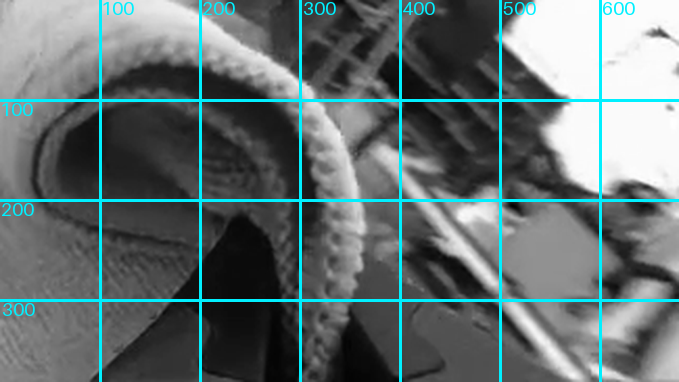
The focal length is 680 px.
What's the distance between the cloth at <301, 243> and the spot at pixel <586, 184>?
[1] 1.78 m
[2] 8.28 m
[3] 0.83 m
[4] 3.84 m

4

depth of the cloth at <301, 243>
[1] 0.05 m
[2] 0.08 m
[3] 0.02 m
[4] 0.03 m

2

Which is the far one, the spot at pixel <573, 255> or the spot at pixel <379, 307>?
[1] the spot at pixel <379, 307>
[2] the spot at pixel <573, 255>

2

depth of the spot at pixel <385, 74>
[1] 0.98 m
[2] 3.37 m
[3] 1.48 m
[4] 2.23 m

2

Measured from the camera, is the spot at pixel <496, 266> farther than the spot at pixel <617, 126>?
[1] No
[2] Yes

1

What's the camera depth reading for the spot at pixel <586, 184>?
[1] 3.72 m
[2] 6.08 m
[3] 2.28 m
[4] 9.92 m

1

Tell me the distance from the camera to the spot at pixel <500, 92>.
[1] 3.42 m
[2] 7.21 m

1

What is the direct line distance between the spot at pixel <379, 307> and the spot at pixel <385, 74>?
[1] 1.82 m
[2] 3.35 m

2

